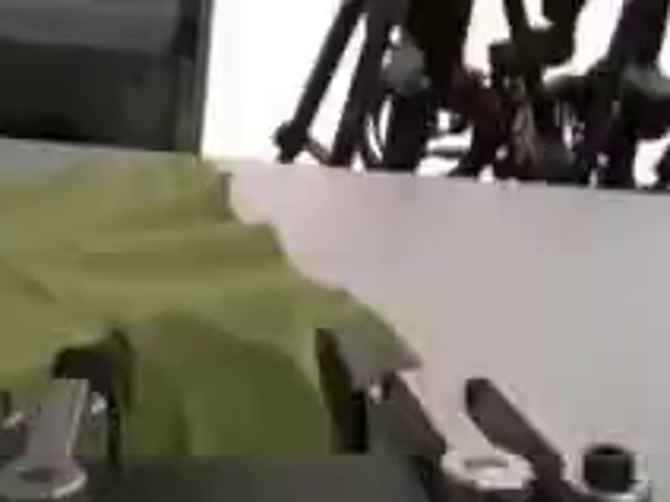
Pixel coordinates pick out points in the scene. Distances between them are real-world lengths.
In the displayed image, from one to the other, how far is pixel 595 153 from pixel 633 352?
0.799 metres

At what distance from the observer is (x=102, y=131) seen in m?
1.326

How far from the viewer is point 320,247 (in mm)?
434

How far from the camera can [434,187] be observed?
505mm

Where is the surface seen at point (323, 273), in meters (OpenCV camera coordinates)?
(-0.006, 0.008, 0.415)

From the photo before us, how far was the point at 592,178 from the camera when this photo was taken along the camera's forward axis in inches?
46.41

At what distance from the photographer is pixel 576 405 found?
360mm

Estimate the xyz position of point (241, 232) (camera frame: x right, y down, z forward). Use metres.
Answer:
(-0.038, -0.008, 0.421)

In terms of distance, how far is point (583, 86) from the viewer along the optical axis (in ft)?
3.770

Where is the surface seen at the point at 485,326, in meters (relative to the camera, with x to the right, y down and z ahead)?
(0.053, 0.027, 0.397)

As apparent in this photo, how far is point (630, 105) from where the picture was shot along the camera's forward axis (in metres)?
1.176

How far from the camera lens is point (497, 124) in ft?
3.724

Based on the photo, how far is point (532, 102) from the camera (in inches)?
46.04
